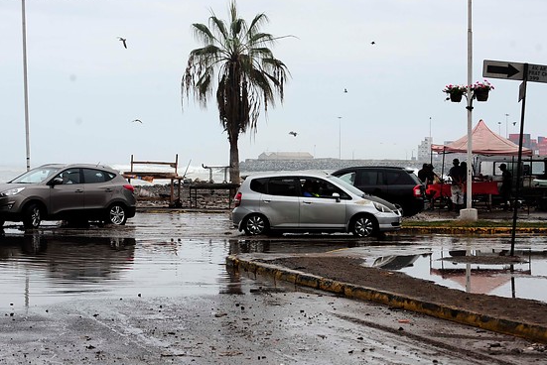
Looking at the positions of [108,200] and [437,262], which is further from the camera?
[108,200]

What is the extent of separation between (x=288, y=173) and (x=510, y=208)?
15174mm

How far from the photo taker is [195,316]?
1001 centimetres

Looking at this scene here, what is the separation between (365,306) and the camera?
36.1ft

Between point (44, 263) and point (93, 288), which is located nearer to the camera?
point (93, 288)

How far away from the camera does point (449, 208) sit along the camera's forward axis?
110ft

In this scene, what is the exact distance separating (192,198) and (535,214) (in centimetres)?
1699

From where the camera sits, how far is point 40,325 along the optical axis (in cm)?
942

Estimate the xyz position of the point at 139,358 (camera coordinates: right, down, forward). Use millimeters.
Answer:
(-1098, 1443, 7765)

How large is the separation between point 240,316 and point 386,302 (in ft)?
6.67

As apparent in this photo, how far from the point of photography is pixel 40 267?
1520 cm

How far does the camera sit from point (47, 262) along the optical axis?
16061 millimetres

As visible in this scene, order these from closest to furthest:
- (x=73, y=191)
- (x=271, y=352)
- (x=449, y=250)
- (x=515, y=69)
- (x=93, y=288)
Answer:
(x=271, y=352) → (x=93, y=288) → (x=515, y=69) → (x=449, y=250) → (x=73, y=191)

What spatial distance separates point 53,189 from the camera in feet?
83.3

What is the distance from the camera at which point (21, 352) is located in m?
8.03

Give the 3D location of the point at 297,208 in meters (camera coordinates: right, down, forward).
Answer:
(0.55, 0.61, 21.89)

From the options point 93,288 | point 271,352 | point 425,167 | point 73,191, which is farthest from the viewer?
point 425,167

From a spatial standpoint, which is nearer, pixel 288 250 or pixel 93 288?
pixel 93 288

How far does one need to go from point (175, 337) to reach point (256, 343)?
82 cm

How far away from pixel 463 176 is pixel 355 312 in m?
22.4

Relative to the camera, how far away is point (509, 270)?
14.1 m

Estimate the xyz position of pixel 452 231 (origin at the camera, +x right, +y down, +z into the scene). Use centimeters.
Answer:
(452, 124, 2402)

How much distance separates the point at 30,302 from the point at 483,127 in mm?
30351
